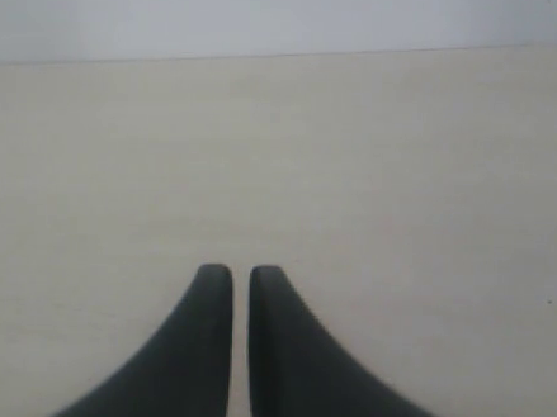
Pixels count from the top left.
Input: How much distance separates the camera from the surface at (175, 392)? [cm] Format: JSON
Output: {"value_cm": 7.3}
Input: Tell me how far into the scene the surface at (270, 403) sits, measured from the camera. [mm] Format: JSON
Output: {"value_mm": 76}
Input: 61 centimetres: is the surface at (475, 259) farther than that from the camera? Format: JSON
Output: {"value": false}
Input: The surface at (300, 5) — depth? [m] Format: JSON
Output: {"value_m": 0.620}
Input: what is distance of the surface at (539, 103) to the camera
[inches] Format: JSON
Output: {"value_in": 21.7}
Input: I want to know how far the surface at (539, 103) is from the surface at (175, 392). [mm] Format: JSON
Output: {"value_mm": 546}
